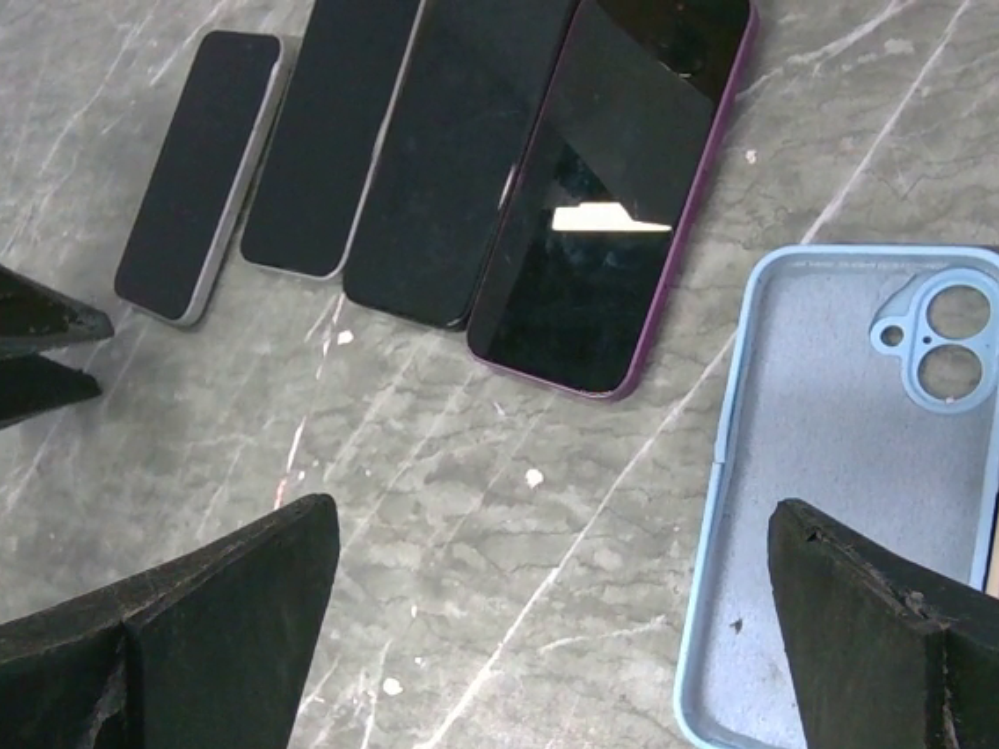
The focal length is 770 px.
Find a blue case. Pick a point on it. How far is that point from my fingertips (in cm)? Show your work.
Where the fingertips would meet: pixel (552, 514), depth ≈ 14.9 cm
Blue case: pixel (866, 403), depth ≈ 22.3 cm
Forward = object depth - fingertip depth = 22.3 - 14.9 = 7.4 cm
Right of the fingertips ≈ 8.9 cm
Down from the fingertips ≈ -2.3 cm
Total distance = √(forward² + right² + down²) = √(7.4² + 8.9² + (-2.3)²) = 11.8 cm
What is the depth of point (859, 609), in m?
0.100
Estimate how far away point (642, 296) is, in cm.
25.4
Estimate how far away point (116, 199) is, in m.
0.416
